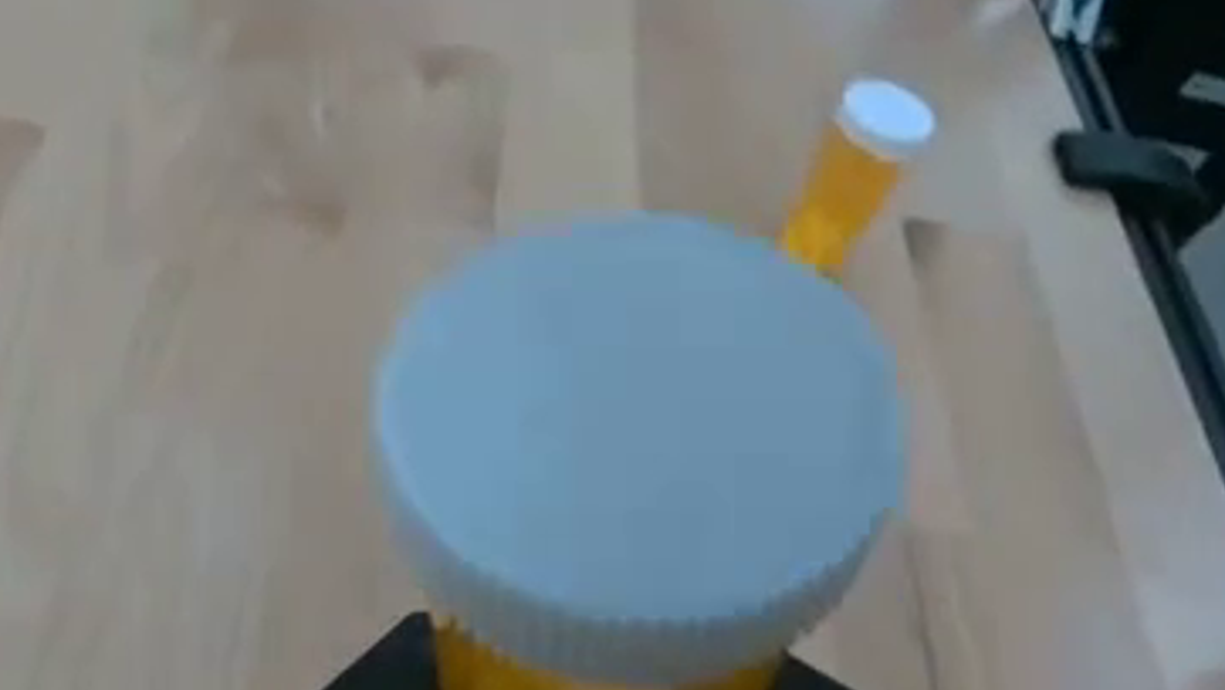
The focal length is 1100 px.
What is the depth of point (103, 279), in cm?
29.9
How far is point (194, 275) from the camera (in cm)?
30.6
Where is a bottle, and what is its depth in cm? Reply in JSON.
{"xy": [881, 123], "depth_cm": 30.0}
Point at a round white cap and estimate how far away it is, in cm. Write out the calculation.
Position in the image: (641, 400)
Edges: (377, 451), (901, 451)
Apparent size = 901 − 377 = 524 px
Physical size ≈ 2.5 cm
Distance from the camera = focal length × physical size / apparent size = 1100 × 2.5 / 524 = 5.2 cm
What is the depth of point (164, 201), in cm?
32.0
